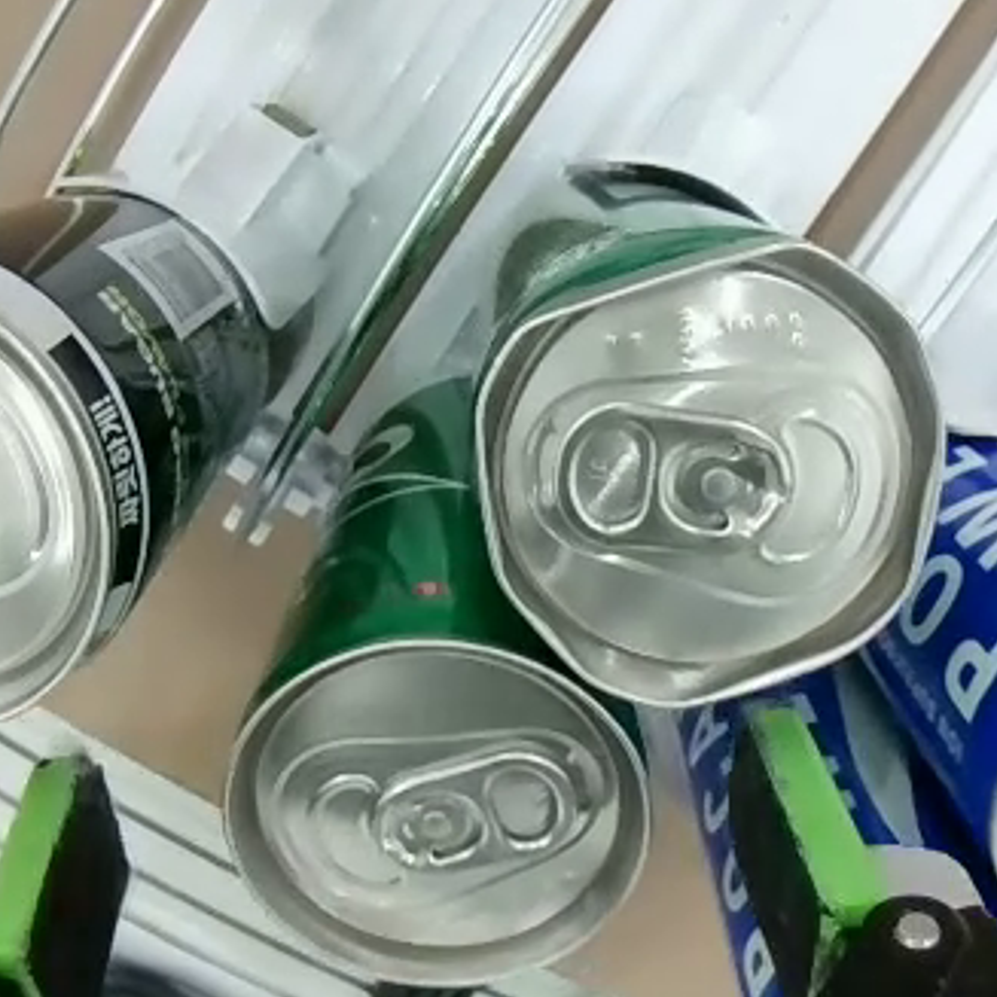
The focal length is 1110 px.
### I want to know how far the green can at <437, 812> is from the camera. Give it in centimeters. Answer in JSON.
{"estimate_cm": 12.4}

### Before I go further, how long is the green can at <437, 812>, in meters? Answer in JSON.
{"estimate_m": 0.061}

